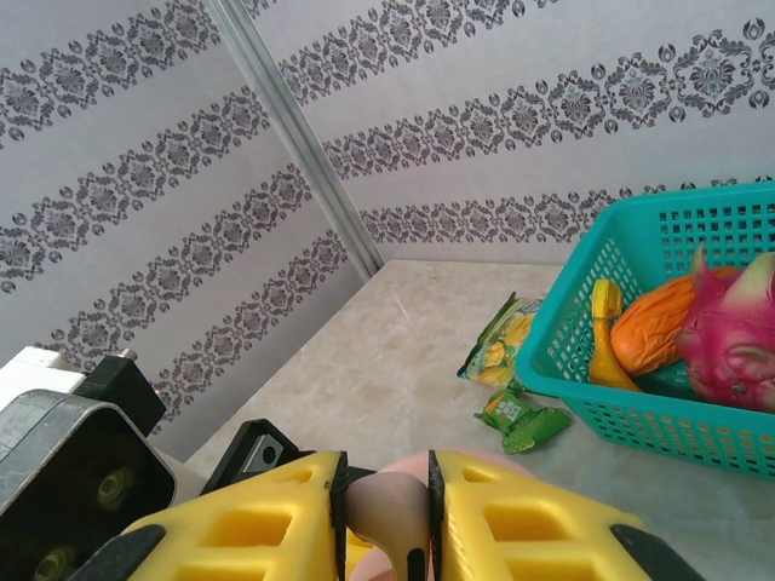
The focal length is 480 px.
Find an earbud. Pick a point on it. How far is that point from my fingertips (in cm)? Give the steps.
Where the fingertips would meet: at (390, 475), depth ≈ 9.3 cm
Earbud: at (389, 502), depth ≈ 8.8 cm
Ahead = object depth − fingertip depth = 8.8 − 9.3 = -0.5 cm
Right of the fingertips ≈ 0.0 cm
Down from the fingertips ≈ 0.3 cm
Distance = √(ahead² + right² + down²) = √((-0.5)² + 0.0² + 0.3²) = 0.6 cm
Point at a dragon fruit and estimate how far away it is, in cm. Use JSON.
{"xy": [724, 341], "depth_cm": 32.2}
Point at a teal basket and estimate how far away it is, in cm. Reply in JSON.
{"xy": [642, 241], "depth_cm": 48.2}
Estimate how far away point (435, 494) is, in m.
0.084
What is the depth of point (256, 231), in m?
0.767
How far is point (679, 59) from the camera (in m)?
0.403
